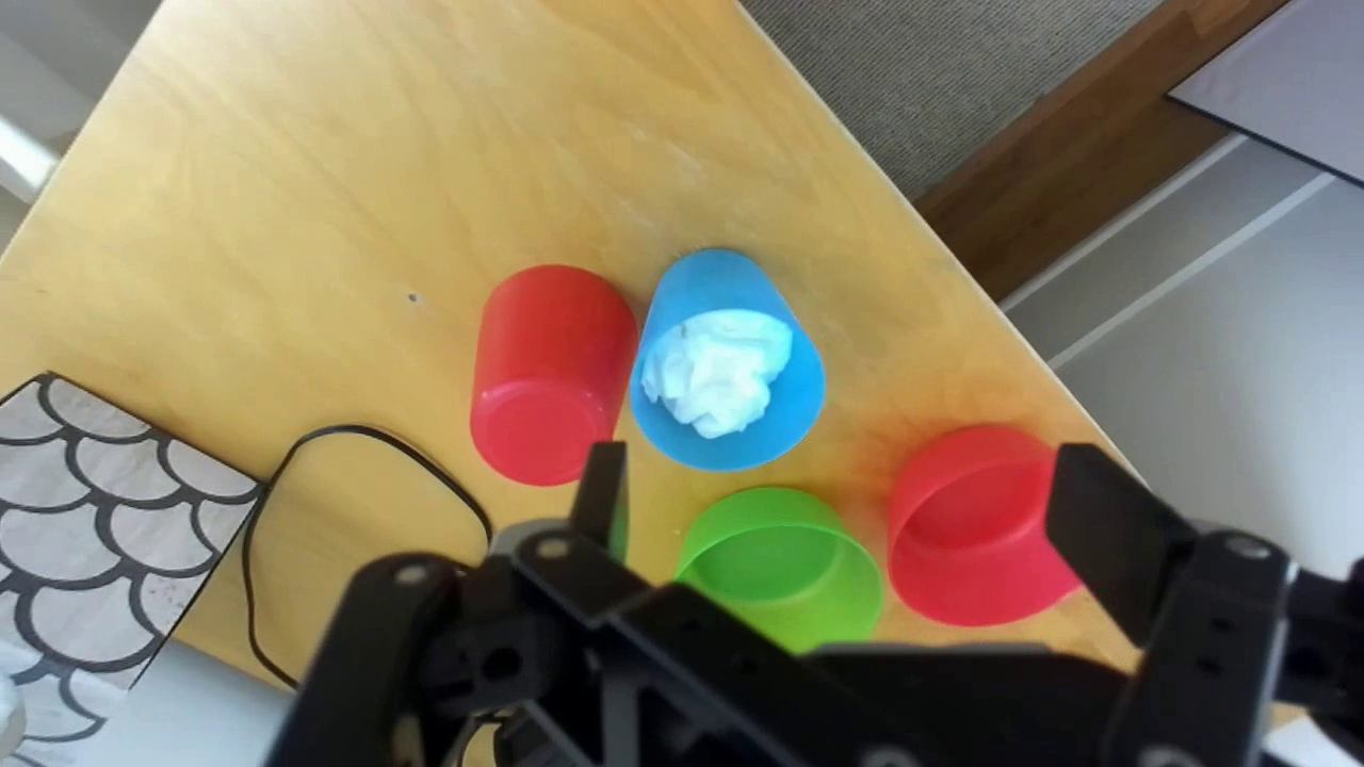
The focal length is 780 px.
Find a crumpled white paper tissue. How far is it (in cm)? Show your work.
Pixel: (717, 375)
Endpoints: (688, 424), (741, 310)
Size in the image = √((741 − 688)² + (424 − 310)²) = 126 px
True size ≈ 4.7 cm
Distance = focal length × true size / size in the image = 780 × 4.7 / 126 = 29.1 cm
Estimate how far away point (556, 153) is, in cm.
33.6
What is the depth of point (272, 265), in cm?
35.6
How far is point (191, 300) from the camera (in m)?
0.363
